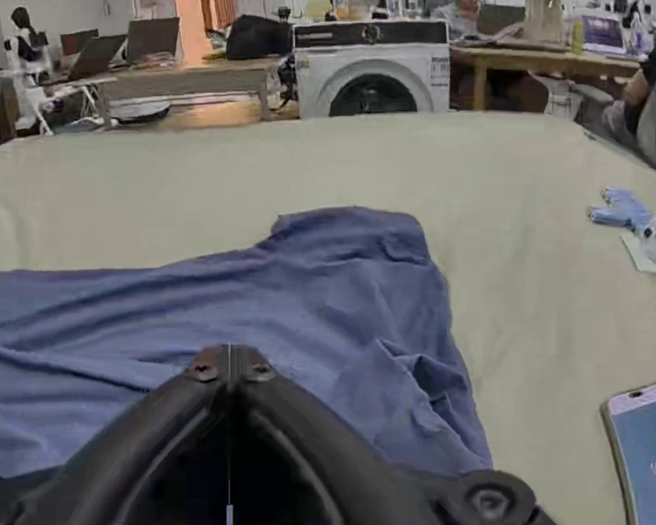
real distance the surface at (179, 300) to the surface at (210, 137): 0.71 metres
range to the surface at (318, 172): 0.68 metres
camera-to-surface at (179, 300) distance: 0.36 metres
distant one of the surface at (284, 37), the surface at (463, 381): The surface at (284, 37)
camera depth of the surface at (196, 298): 0.37 metres
